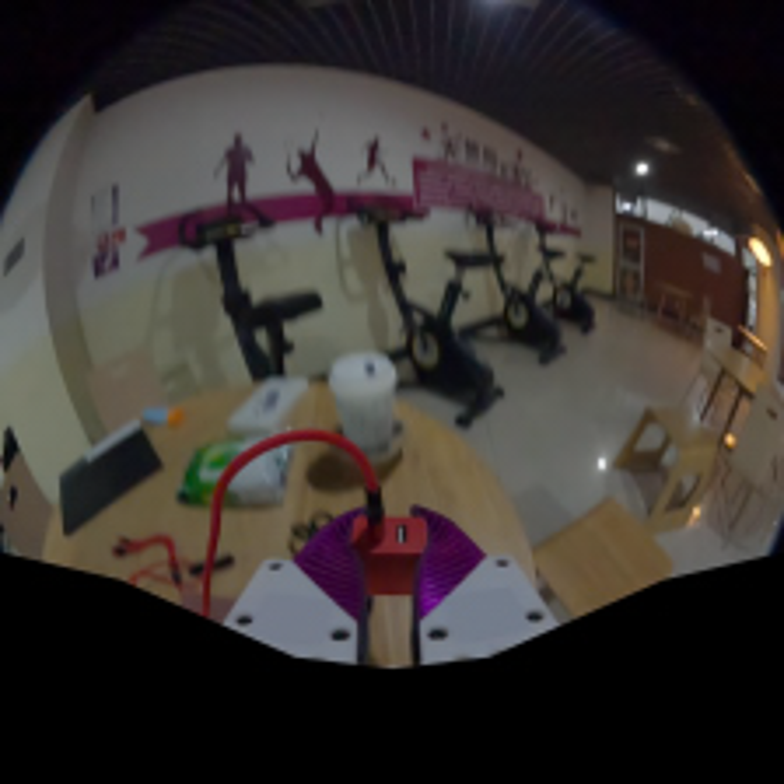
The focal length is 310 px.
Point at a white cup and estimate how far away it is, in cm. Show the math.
Location: (362, 386)
Edge pixels: (337, 404), (393, 404)
Span in pixels = 393 - 337 = 56 px
Real span ≈ 7.3 cm
Distance from the camera = focal length * real span / span in pixels = 310 * 7.3 / 56 = 40.4 cm
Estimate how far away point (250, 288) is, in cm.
177.3
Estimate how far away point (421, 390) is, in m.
2.305
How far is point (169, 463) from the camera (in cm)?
44.9
